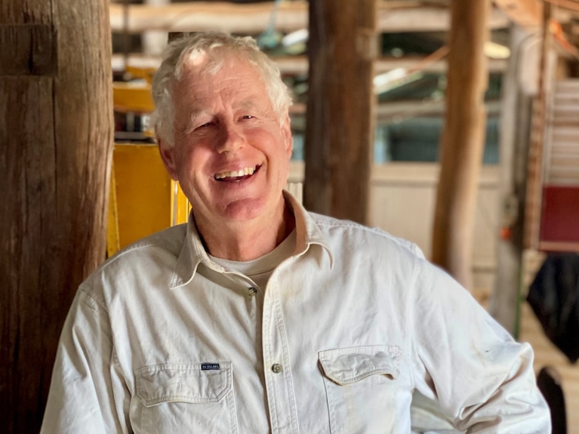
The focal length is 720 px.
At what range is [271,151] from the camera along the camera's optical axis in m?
1.57

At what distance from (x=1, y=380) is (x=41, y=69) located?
0.77 meters

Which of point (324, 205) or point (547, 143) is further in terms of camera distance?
point (547, 143)

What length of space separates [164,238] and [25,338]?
460 mm

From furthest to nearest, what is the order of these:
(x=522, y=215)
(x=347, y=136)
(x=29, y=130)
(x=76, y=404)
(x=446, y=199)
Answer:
(x=522, y=215) > (x=446, y=199) > (x=347, y=136) > (x=29, y=130) > (x=76, y=404)

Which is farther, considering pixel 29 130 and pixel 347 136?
pixel 347 136

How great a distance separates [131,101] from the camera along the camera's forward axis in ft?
9.21

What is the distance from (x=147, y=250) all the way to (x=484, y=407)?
805 mm

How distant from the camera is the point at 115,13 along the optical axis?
19.8 ft

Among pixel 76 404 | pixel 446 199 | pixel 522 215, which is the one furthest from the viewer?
pixel 522 215

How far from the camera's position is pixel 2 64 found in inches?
67.8

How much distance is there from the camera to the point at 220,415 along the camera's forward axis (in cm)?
145

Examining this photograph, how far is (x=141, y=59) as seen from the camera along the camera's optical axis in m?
6.79

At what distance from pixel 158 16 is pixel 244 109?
4961mm

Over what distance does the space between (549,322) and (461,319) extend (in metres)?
3.72

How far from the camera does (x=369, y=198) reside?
4.08m

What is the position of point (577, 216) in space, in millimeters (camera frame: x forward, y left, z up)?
(6117, -2436, 6)

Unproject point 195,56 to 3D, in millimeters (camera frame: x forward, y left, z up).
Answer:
(1539, 202, 342)

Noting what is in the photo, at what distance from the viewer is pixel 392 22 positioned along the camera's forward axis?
6.28 meters

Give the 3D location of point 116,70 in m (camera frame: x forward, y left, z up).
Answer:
(3.84, 0.92, 0.78)

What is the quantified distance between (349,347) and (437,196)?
155 inches

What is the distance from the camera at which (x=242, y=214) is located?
152 centimetres

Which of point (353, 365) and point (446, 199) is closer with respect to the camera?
point (353, 365)
